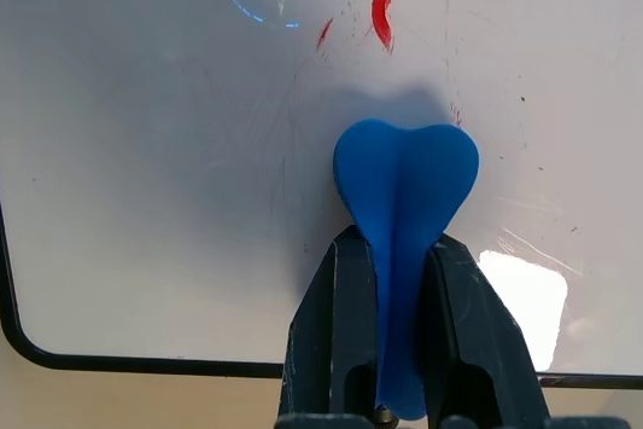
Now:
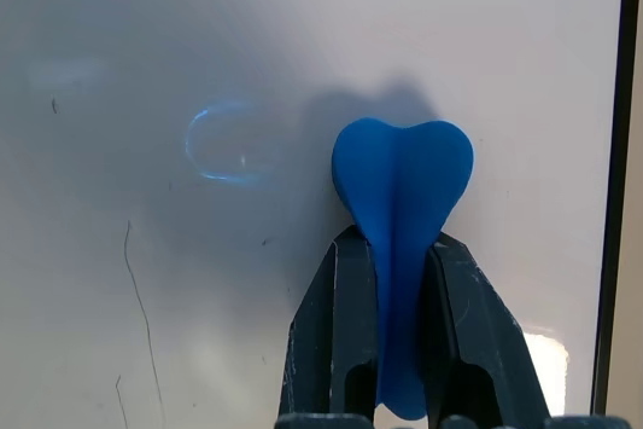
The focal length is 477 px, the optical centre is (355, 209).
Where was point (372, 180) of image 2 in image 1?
moved
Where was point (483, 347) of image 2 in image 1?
on the gripper
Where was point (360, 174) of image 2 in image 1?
moved
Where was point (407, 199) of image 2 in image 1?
moved
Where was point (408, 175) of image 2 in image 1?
moved
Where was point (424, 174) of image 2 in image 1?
moved
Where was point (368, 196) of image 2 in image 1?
moved
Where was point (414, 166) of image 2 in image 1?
moved
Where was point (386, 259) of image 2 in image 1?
moved
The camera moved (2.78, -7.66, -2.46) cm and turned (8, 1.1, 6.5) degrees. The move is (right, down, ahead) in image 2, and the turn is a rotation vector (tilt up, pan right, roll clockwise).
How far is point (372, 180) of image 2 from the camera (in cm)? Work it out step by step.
Same point in image 1: it moved, so can't triangulate
Estimated depth ≈ 11.1 cm
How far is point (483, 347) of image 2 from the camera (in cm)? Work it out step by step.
Same point in image 1: it moves with the camera, so can't triangulate
Estimated depth ≈ 8.1 cm
